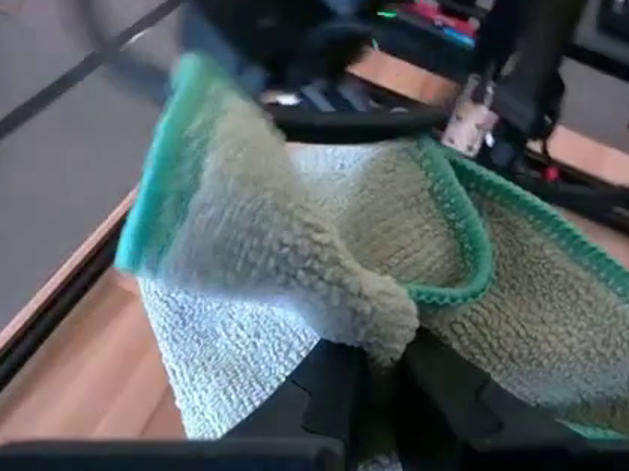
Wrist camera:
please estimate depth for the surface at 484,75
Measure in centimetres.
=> The surface at 484,75 is at a depth of 81.6 cm.
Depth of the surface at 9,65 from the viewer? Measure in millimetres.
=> The depth of the surface at 9,65 is 2018 mm.
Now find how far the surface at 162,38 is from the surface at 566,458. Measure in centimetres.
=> The surface at 162,38 lies at a distance from the surface at 566,458 of about 250.7 cm.
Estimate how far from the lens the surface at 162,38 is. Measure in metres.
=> The range from the camera to the surface at 162,38 is 2.260 m.
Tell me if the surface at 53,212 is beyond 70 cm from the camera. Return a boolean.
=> true
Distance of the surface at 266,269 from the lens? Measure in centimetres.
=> Measured from the camera, the surface at 266,269 is 9.5 cm away.
